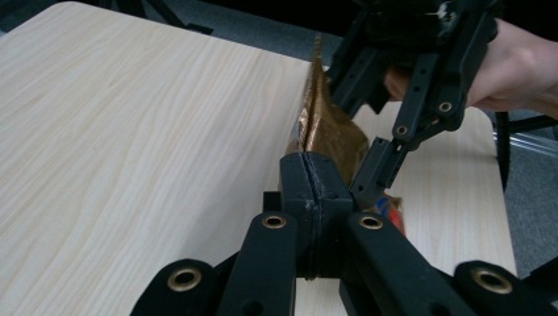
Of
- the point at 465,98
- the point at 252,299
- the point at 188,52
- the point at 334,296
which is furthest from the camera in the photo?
the point at 188,52

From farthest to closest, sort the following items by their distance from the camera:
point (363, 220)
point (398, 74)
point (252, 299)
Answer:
point (398, 74), point (363, 220), point (252, 299)

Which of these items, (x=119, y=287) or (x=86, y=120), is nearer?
(x=119, y=287)

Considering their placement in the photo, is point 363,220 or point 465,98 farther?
point 465,98

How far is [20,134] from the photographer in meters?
0.27

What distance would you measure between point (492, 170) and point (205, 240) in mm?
291

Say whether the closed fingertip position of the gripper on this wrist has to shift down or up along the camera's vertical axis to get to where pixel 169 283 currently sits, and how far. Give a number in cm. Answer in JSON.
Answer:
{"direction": "down", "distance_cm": 1.7}

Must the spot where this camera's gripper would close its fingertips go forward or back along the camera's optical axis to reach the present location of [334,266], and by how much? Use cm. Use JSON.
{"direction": "back", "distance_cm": 3.2}

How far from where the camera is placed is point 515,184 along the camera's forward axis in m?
1.08

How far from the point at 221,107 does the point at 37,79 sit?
20.6cm

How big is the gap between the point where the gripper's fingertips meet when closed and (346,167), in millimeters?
57

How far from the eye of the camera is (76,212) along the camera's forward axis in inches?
9.17

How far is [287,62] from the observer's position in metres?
0.36

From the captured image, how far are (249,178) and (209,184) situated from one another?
3.6 centimetres

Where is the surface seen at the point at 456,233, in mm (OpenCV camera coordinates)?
(156, 66, 250)

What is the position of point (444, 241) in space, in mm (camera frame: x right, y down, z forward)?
(142, 72, 244)

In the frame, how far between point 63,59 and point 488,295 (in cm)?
42.8

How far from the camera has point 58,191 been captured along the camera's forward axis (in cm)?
24.2

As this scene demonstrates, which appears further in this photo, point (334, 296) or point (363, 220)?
point (334, 296)

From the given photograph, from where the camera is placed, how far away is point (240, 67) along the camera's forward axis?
1.151 feet

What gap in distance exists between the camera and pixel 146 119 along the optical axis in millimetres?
294

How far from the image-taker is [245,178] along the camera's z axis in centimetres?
26.4

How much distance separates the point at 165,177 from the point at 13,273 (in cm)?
12.2

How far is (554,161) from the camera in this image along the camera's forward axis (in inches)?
45.71

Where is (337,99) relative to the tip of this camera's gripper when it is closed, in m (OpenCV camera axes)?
(0.027, -0.045, 0.068)

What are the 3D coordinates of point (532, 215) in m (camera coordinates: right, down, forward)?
(0.902, 0.203, 1.009)

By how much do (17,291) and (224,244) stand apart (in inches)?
5.64
